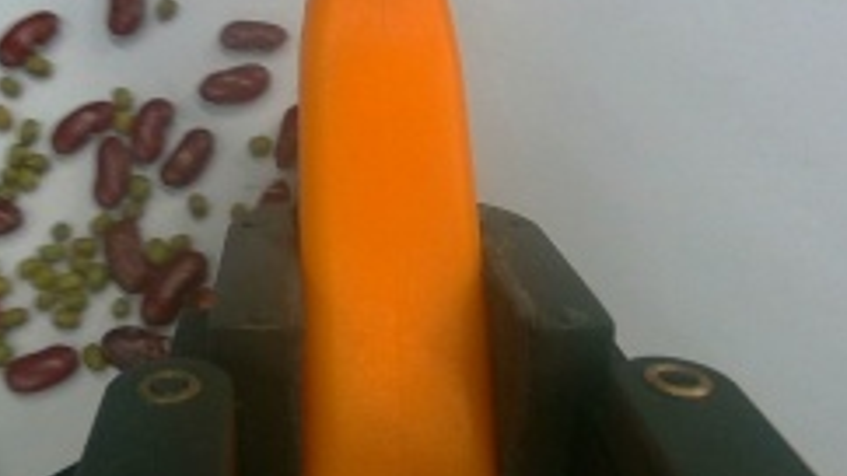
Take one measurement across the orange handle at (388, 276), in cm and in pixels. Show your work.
True size ≈ 1.8 cm
Opposite edges: (306, 276), (477, 276)
Size in pixels = 477 - 306 = 171 px
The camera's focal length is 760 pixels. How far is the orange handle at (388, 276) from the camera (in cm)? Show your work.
Distance = focal length * true size / size in pixels = 760 * 1.8 / 171 = 8.0 cm
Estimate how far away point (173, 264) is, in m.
0.157
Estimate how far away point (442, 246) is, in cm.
8.0
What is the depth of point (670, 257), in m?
0.173
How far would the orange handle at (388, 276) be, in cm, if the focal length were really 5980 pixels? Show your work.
Distance = focal length * true size / size in pixels = 5980 * 1.8 / 171 = 62.9 cm
